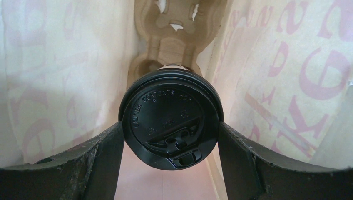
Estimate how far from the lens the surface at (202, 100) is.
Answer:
13 centimeters
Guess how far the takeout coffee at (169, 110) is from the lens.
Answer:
13 centimeters
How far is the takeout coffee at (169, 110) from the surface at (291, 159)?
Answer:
8 centimeters
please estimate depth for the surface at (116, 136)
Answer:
12 centimeters
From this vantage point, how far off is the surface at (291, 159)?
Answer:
8 centimeters
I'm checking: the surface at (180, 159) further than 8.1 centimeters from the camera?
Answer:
Yes
